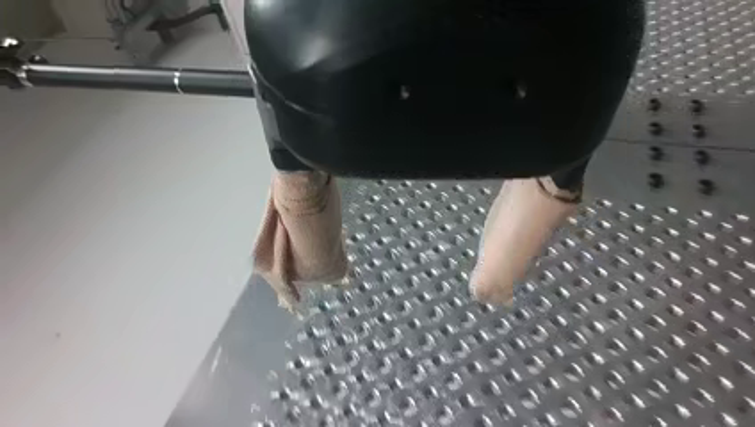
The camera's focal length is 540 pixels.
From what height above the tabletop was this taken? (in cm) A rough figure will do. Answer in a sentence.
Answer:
It's 27 centimetres up.
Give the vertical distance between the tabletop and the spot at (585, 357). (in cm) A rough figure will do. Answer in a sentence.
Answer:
It's 0 centimetres up.
